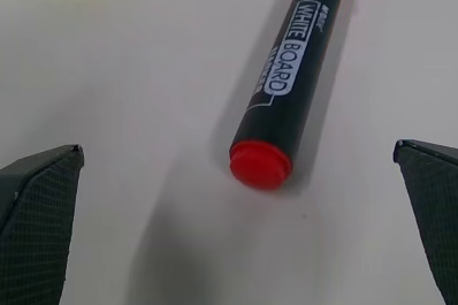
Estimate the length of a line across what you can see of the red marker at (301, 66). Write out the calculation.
Physical size ≈ 1.8 cm
Opposite edges: (269, 56), (319, 72)
Apparent size = √((319 - 269)² + (72 - 56)²) = 52 px
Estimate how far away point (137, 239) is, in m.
0.125
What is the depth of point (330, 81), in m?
0.168
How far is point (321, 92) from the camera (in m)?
0.165
